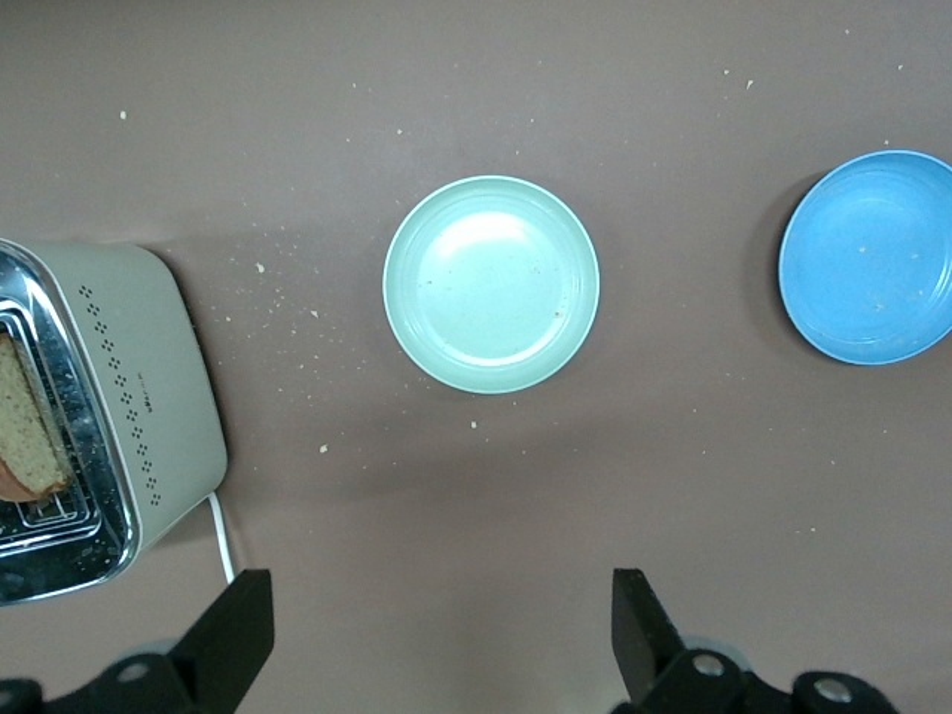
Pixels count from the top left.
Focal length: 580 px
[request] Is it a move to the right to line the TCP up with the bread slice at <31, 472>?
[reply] nope
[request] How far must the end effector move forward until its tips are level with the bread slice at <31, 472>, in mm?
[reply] approx. 195 mm
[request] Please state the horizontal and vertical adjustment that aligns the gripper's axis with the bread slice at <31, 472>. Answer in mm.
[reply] 274 mm to the left, then 24 mm down
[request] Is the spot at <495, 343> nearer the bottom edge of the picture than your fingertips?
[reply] nope
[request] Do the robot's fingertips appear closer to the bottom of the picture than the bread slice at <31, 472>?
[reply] yep
